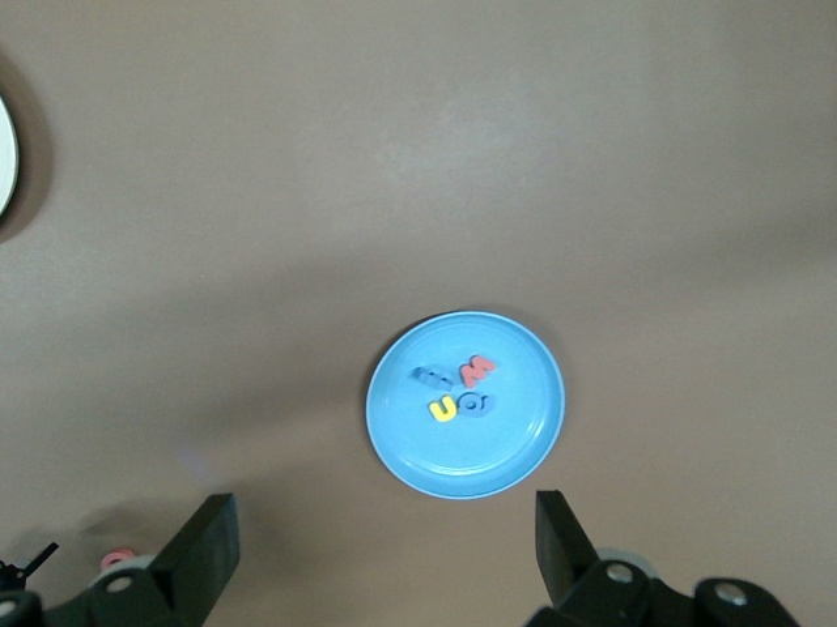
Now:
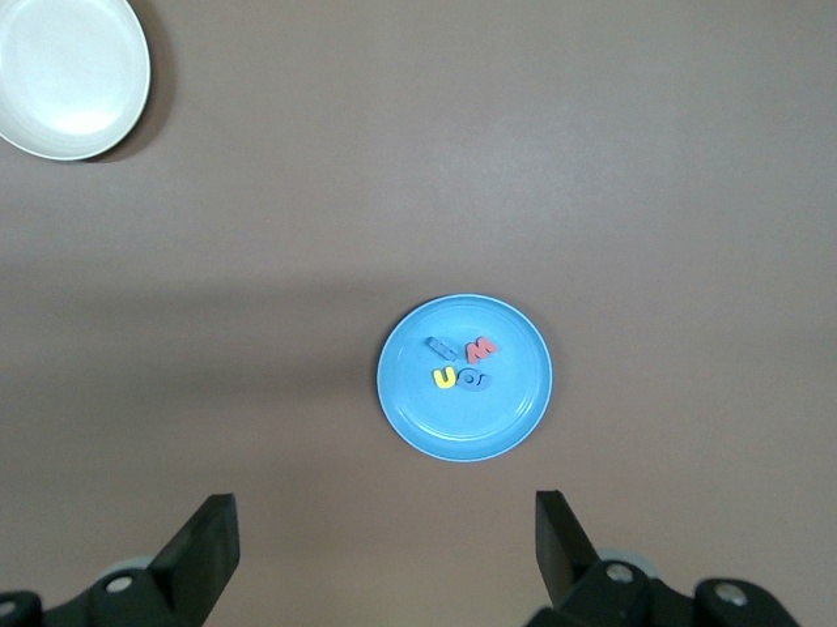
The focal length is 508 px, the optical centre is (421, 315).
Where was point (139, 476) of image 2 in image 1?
hidden
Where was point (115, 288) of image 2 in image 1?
[39, 390]
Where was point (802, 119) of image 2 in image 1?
[781, 41]
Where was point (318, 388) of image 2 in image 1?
[303, 451]
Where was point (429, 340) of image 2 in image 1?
[417, 371]
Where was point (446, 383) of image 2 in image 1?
[446, 415]
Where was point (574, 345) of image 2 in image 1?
[579, 342]
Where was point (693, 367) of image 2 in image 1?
[711, 338]
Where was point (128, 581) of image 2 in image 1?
on the gripper
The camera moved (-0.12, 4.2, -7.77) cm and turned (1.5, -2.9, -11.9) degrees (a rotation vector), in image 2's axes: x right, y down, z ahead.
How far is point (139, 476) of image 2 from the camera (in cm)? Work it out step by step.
Match in image 1: hidden, so can't triangulate
Depth ≈ 62.3 cm
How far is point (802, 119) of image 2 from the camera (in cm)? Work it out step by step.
Match in image 1: (781, 41)
Lens distortion: small
Without the rotation = (781, 41) rotated by (-1.5, 2.9, 11.9) degrees = (866, 132)
Disparity in x = 866 − 802 = 64 px
Pixels from centre = 866 − 421 = 445 px
Depth = (focal length × move right − pixels from centre × move ahead) / disparity = (508 × (-0.12) − 445 × (-7.77)) / 64 = (-60.96 − (-3457.65)) / 64 = 3396.69 / 64 = 53.1 cm
